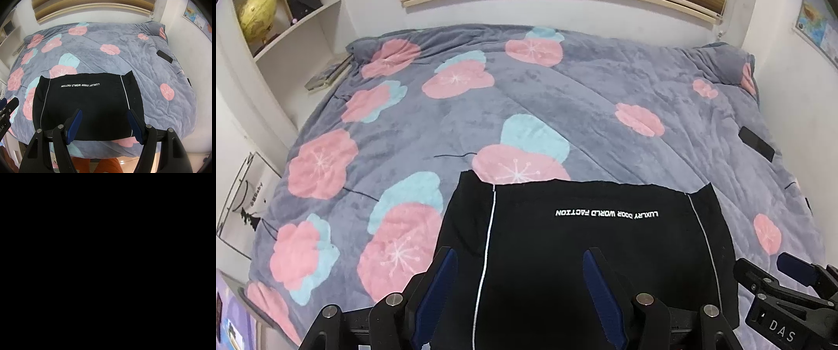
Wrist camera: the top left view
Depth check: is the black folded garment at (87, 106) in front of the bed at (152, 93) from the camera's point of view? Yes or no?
Yes

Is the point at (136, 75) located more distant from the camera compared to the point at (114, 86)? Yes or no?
Yes

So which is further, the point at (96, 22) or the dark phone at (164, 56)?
The point at (96, 22)

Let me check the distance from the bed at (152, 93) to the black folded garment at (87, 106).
0.342 meters

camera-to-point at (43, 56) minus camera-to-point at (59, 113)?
0.197 meters

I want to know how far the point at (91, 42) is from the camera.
0.567 meters

